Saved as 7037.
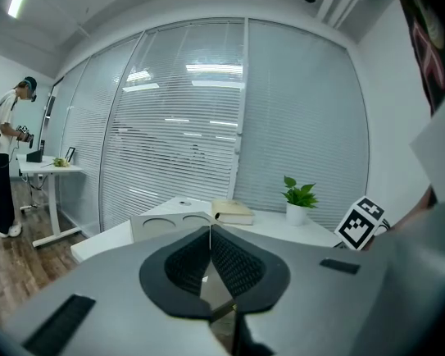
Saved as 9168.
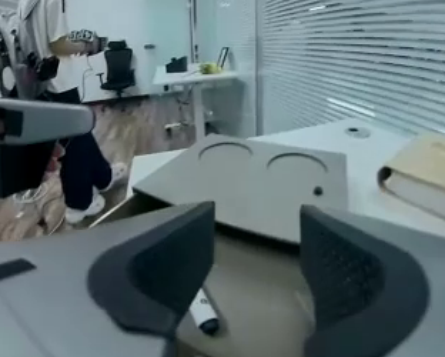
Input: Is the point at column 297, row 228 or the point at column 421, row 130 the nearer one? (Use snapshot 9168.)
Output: point at column 297, row 228
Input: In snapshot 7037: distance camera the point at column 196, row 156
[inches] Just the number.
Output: 29
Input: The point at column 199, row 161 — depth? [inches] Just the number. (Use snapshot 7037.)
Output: 29
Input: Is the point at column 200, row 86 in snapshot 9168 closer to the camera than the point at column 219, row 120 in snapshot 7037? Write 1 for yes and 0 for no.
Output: 0
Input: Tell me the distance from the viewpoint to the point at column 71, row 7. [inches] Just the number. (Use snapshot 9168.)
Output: 106
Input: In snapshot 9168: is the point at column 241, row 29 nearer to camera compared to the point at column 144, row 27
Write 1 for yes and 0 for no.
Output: 1
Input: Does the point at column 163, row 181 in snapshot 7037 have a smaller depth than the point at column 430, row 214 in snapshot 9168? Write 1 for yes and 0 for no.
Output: 0
